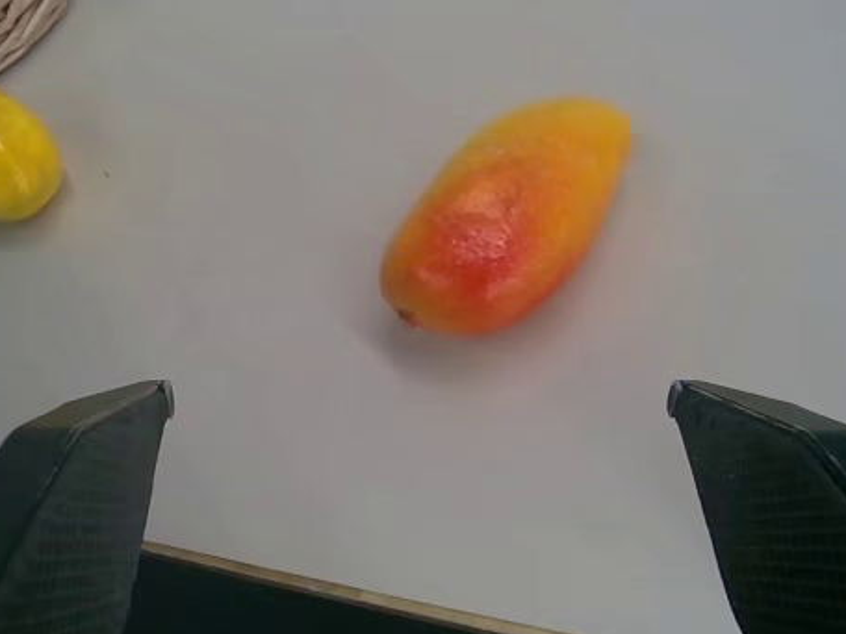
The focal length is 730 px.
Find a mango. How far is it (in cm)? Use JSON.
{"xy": [507, 221], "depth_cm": 22.4}
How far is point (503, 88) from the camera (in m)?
0.303
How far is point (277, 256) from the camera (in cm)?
29.3
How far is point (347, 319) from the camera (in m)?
0.272
